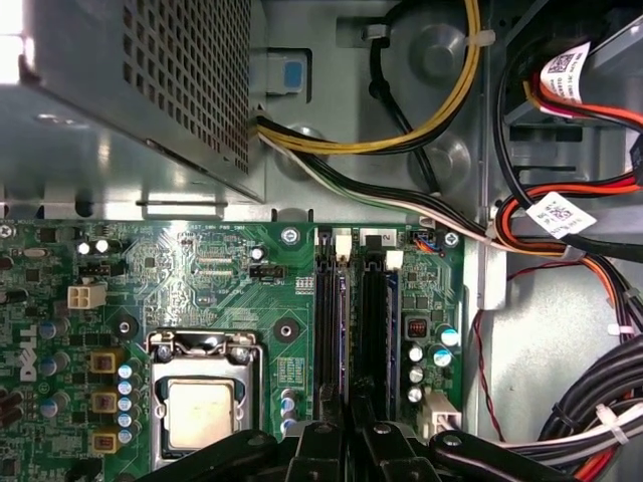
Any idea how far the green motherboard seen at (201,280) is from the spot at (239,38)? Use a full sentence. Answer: The vector from the green motherboard seen at (201,280) to the spot at (239,38) has a length of 10.2 centimeters.
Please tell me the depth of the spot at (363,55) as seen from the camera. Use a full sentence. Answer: Along the camera's viewing axis, the spot at (363,55) is 18.9 centimeters out.
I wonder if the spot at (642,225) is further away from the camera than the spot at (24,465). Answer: No
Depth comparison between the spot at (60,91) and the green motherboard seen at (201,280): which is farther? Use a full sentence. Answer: Of the spot at (60,91) and the green motherboard seen at (201,280), the one with the larger depth is the green motherboard seen at (201,280).
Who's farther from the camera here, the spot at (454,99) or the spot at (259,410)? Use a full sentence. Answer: Looking at the spot at (454,99) and the spot at (259,410), the one further back is the spot at (259,410).
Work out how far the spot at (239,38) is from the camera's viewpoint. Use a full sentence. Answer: The estimated depth of the spot at (239,38) from the camera is 13.5 centimeters.
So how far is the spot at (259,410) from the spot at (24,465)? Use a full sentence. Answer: A string stretched from the spot at (259,410) to the spot at (24,465) would measure 11.5 centimeters.
